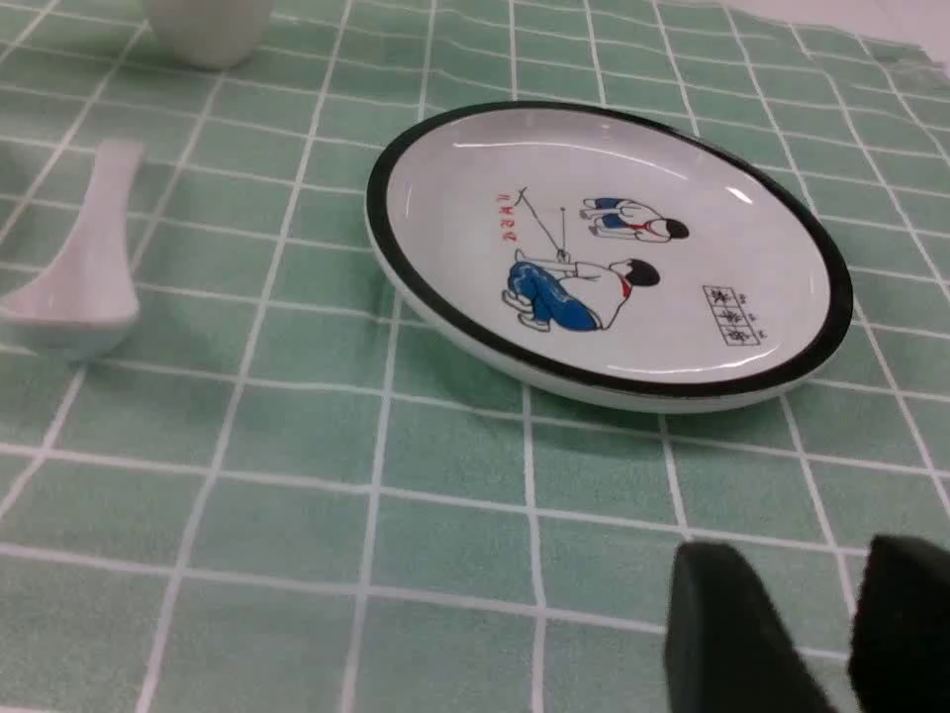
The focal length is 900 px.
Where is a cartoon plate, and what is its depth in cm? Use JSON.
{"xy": [609, 253], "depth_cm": 37.0}
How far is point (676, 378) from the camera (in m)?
0.320
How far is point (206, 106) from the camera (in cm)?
41.1
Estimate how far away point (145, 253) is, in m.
0.333
